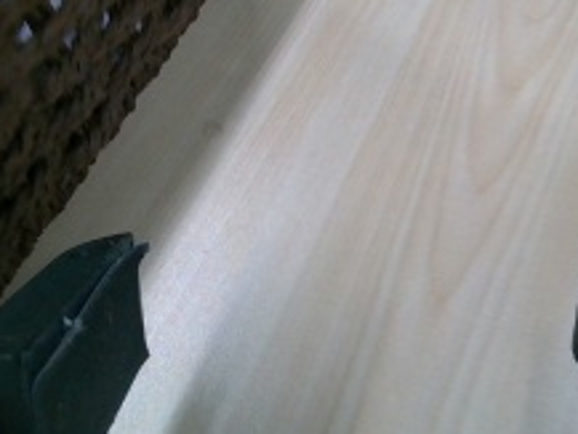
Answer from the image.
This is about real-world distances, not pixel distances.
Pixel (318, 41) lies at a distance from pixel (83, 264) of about 13.3cm.
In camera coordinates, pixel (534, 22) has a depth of 21.0cm.
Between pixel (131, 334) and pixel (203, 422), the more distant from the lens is pixel (203, 422).
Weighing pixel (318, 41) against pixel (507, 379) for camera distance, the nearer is pixel (507, 379).
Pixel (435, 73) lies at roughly 19.4cm from the camera.
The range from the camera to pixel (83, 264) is 8.6cm.
